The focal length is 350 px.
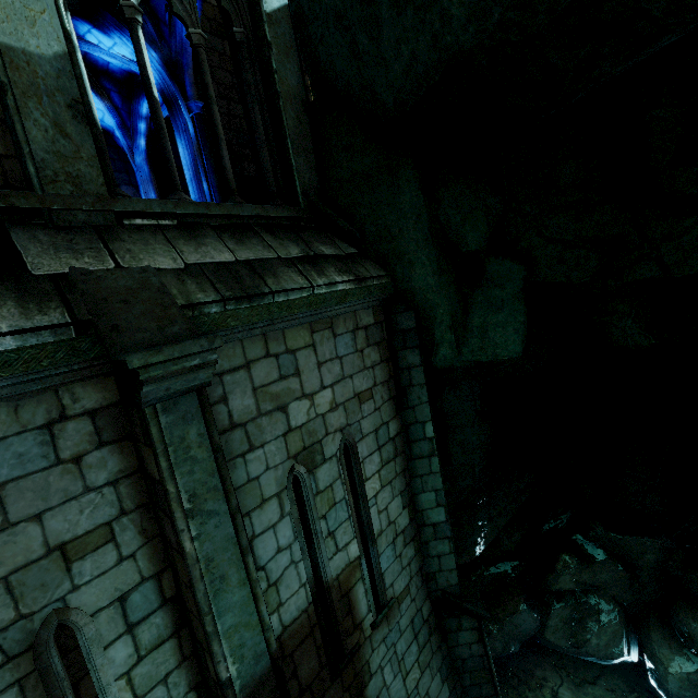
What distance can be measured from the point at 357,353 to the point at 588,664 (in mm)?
15053

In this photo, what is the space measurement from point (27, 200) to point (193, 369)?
2274 mm

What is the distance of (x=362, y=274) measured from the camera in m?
5.30

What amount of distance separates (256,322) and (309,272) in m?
1.17

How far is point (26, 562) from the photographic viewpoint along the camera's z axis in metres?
2.66

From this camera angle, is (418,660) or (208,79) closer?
(208,79)

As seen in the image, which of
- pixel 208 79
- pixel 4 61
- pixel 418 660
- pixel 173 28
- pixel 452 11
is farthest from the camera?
pixel 173 28

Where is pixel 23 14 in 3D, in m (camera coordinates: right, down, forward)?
(-2.97, -3.05, 3.18)

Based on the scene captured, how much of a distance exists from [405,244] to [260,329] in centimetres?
263

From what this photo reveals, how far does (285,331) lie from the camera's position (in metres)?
4.45

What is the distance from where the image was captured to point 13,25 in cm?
313

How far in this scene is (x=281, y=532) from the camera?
4324 millimetres

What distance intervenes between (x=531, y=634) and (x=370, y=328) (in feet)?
45.2

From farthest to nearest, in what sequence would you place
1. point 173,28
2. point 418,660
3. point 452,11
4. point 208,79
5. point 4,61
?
point 173,28 > point 418,660 > point 208,79 > point 4,61 > point 452,11

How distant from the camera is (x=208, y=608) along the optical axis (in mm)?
3064

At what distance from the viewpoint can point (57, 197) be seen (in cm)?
330

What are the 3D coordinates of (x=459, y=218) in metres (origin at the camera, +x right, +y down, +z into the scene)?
(1.68, -1.97, 5.29)

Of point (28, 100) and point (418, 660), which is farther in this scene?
point (418, 660)

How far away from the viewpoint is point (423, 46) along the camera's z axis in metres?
3.36

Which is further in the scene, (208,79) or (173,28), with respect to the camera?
(173,28)

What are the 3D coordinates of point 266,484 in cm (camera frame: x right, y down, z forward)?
(-99, 163, 419)

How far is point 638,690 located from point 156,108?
19316mm

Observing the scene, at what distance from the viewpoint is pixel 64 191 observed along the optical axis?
3.36 metres
